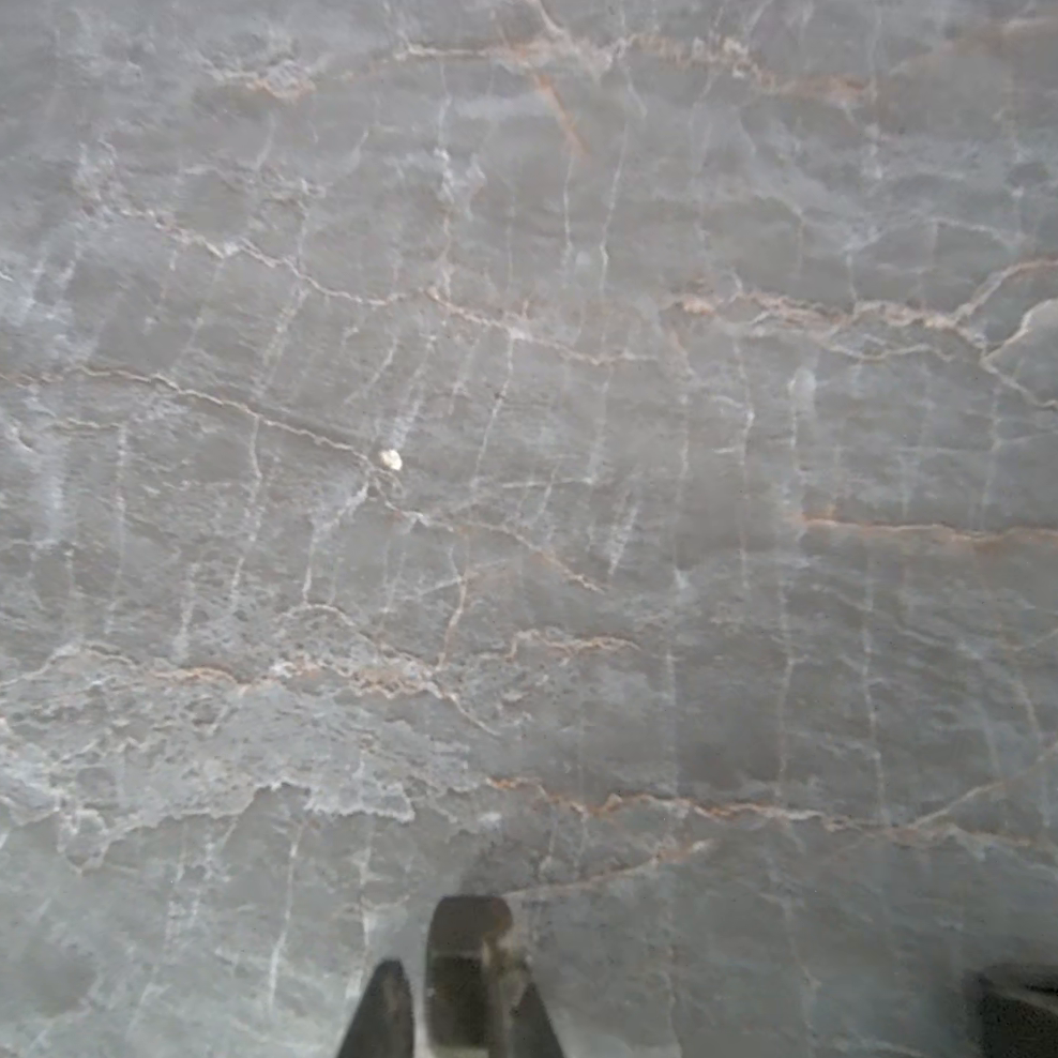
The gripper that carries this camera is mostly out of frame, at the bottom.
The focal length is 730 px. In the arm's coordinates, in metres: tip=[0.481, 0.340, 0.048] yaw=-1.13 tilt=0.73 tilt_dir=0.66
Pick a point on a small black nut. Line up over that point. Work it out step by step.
Small black nut: pixel (465, 975)
Spot straight below the gripper: (438, 1001)
Offset right in the picture ≈ 0.004 m
Offset up in the picture ≈ 0.004 m
Picture right, in the arm's axes = (cos(yaw), sin(yaw)) = (cos(-1.13), sin(-1.13)) = (0.427, -0.904)
Picture up, in the arm's axes = (-sin(yaw), cos(yaw)) = (0.904, 0.427)
Move = offset right · picture right + offset up · picture up = 0.004 · (0.427, -0.904) + 0.004 · (0.904, 0.427) = (0.005, -0.002) m
New position = tip + move = (0.481, 0.340) + (0.005, -0.002) = (0.486, 0.338) m
Length of the move = √(0.005² + (-0.002)²) = 0.005 m
Lined up already (within 0.02 m)? 0.005 < 0.02, so yes
